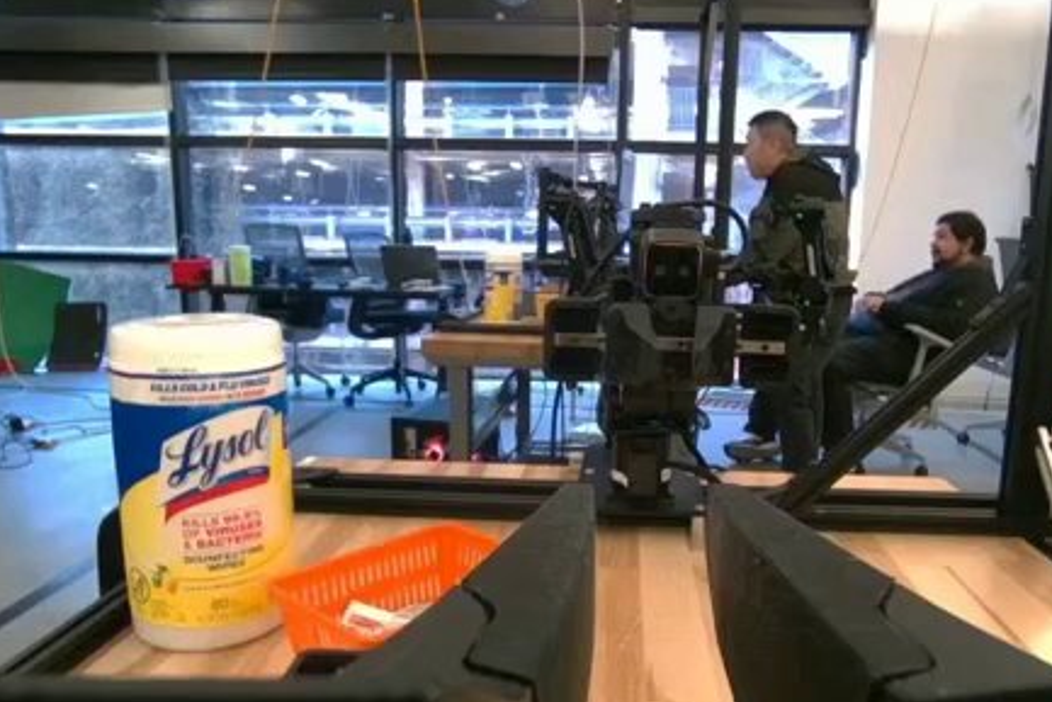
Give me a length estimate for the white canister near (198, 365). Approx. 8.7 inches.
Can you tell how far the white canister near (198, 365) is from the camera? Approx. 19.4 inches.
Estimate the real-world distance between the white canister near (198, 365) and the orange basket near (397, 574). Approx. 7.9 inches.
